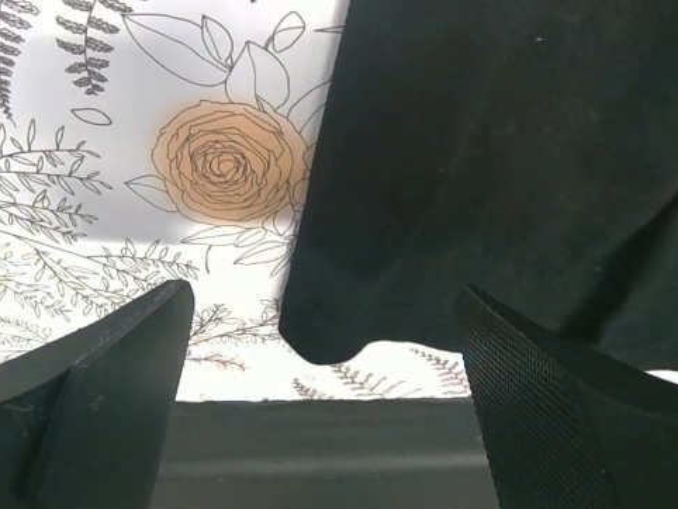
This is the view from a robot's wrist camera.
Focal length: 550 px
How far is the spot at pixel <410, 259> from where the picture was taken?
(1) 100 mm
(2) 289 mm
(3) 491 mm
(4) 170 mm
(4) 170 mm

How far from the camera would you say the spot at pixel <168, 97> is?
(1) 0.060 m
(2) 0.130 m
(2) 0.130 m

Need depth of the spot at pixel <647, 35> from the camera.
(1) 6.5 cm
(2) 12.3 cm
(2) 12.3 cm

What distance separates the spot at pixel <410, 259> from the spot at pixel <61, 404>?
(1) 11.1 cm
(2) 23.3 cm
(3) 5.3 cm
(1) 11.1 cm

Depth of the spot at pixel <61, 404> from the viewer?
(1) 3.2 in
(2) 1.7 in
(1) 3.2 in

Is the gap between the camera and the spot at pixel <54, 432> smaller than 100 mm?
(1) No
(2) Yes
(2) Yes

